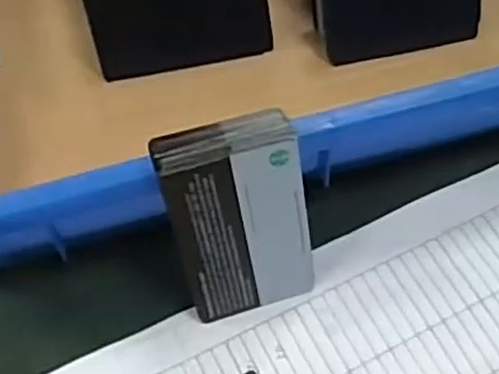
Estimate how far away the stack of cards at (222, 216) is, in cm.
30.5
